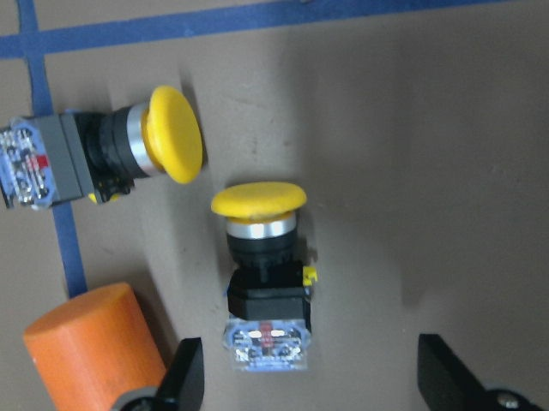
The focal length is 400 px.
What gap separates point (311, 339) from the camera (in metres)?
0.195

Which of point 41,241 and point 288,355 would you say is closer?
point 288,355

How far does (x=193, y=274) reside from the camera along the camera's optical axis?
0.633ft

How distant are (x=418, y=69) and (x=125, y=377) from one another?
0.178m

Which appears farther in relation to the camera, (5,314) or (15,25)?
(5,314)

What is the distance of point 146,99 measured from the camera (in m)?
0.179

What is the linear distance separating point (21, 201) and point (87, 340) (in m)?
0.062

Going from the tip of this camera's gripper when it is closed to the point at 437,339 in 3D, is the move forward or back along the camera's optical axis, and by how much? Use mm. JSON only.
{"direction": "back", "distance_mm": 20}

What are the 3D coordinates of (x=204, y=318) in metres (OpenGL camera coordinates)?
(-0.036, -0.055, -0.196)

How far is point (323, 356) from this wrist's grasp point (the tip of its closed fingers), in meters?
0.040

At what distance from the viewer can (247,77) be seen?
17.4cm

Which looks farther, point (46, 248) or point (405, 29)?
point (46, 248)

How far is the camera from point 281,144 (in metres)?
0.179

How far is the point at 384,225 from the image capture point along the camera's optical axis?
18.2 cm

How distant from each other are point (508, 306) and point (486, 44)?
0.118 meters

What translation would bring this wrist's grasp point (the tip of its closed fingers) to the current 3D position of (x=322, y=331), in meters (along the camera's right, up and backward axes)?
(0.010, -0.003, -0.033)

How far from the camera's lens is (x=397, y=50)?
6.62 inches

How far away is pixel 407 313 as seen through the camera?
0.189 meters

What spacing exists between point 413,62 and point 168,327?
16.8 centimetres

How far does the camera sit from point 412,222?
0.593 ft

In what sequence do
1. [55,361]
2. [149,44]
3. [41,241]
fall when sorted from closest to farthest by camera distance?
1. [55,361]
2. [149,44]
3. [41,241]

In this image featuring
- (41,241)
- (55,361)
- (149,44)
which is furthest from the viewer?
(41,241)

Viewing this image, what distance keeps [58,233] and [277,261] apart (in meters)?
0.112

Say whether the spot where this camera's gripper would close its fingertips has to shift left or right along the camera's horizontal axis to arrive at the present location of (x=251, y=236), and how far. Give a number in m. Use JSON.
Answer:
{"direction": "left", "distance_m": 0.022}

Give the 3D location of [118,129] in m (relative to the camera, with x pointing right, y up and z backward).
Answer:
(-0.060, 0.029, -0.150)

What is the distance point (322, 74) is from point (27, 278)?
174 mm

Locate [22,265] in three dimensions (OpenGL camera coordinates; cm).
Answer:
(-12.7, -2.9, -19.8)
